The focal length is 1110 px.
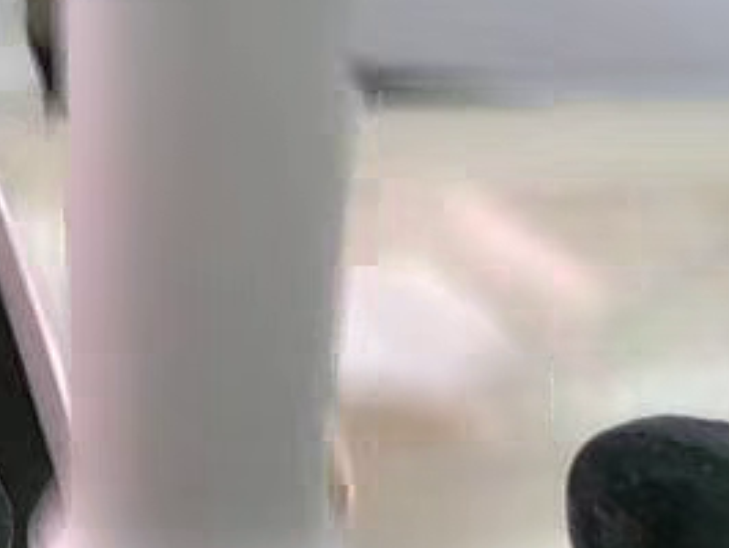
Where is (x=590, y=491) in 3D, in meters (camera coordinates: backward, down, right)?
(-0.099, 0.019, 0.019)

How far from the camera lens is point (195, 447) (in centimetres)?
12.8

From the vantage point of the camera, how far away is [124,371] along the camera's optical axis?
126mm

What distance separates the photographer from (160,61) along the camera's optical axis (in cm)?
11.3

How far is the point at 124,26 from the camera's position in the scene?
11.2 cm

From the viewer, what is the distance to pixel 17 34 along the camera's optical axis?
16.50 inches

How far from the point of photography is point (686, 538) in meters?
0.087

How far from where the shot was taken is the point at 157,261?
0.120 metres

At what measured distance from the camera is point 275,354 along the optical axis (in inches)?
5.03

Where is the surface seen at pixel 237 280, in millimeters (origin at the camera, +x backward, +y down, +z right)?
(-122, 1, -14)

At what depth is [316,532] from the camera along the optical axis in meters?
0.143

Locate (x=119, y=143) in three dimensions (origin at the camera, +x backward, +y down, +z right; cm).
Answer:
(-11.7, -1.4, -2.6)

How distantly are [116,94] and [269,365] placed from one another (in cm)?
3.5
